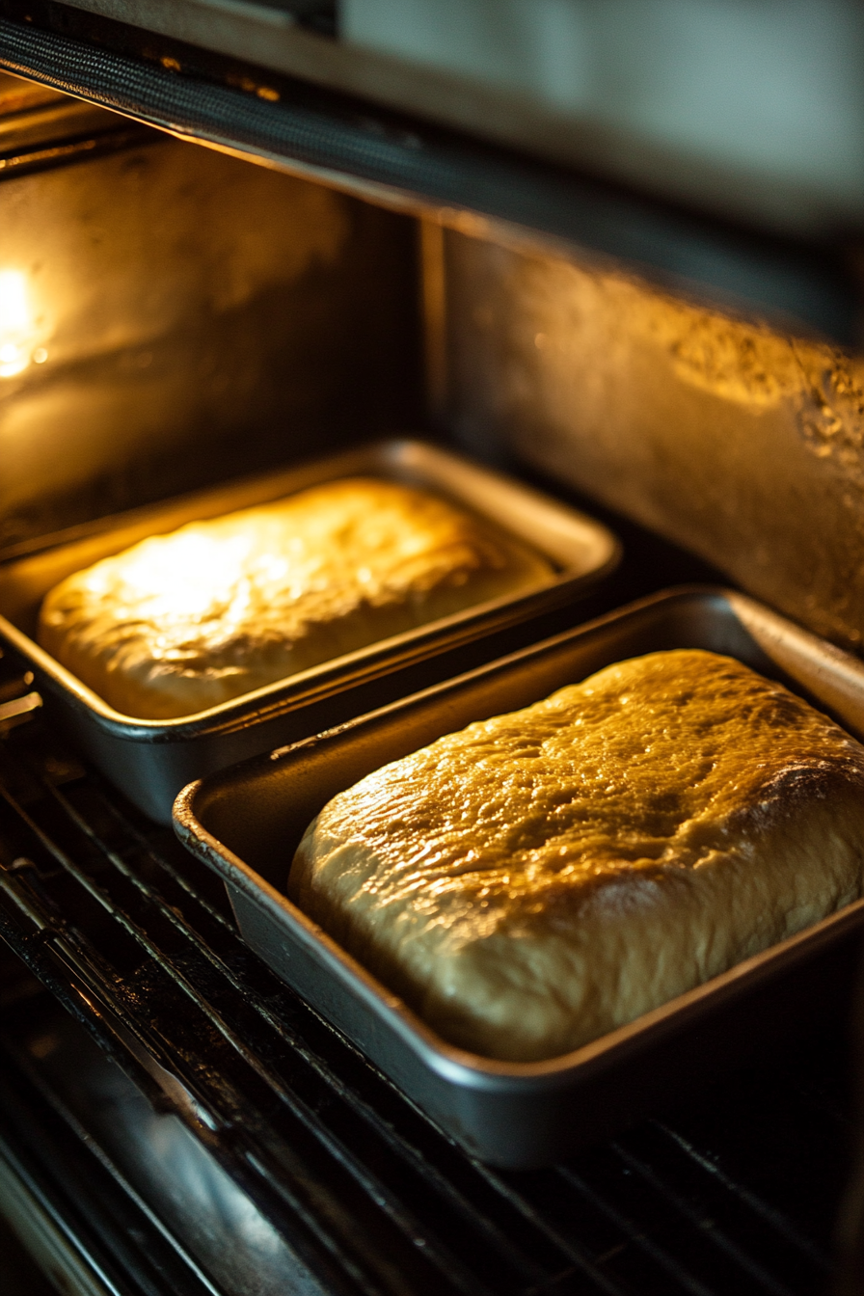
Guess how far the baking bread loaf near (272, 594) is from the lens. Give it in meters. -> 0.742 m.
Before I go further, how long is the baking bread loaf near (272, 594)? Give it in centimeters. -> 19.0 cm.
